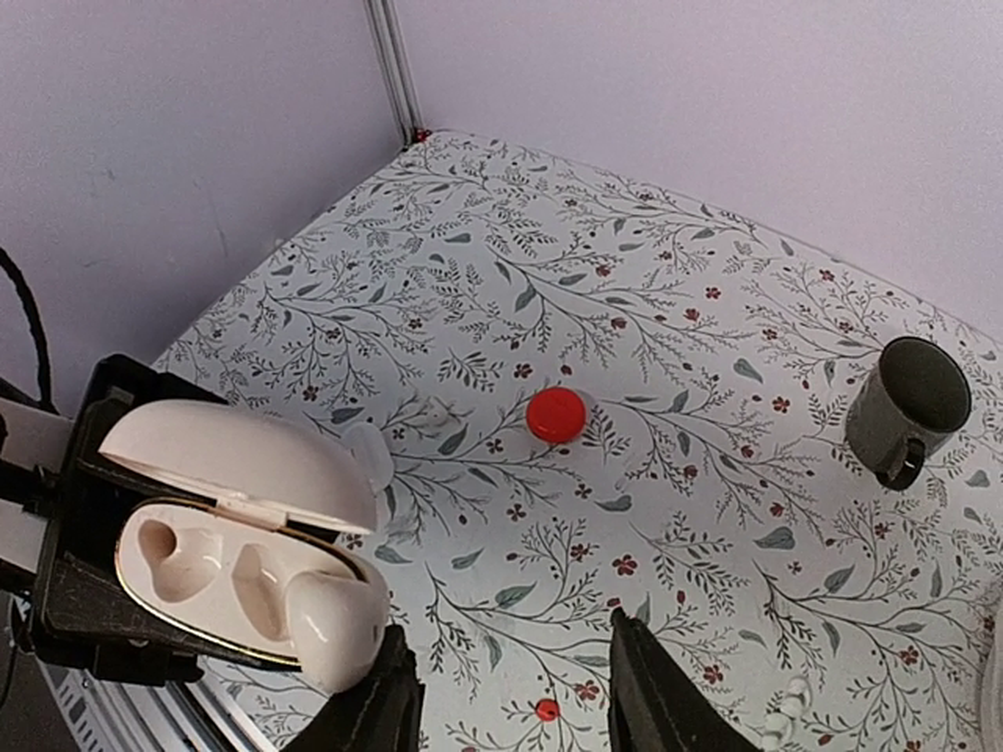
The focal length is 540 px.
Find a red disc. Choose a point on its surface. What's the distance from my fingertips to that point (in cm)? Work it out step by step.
Where the fingertips would meet: pixel (510, 646), depth: about 9.3 cm
Red disc: pixel (555, 414), depth: about 43.5 cm
Forward = object depth - fingertip depth = 43.5 - 9.3 = 34.2 cm
Right of the fingertips: about 4.1 cm
Down from the fingertips: about -1.8 cm
Distance = sqrt(forward^2 + right^2 + down^2) = sqrt(34.2^2 + 4.1^2 + (-1.8)^2) = 34.5 cm
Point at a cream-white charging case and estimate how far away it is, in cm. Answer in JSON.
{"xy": [224, 571], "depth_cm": 7.9}
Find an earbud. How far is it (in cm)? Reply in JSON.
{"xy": [336, 614], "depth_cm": 6.7}
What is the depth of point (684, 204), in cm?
60.2
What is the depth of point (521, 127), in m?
0.70
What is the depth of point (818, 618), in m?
0.32
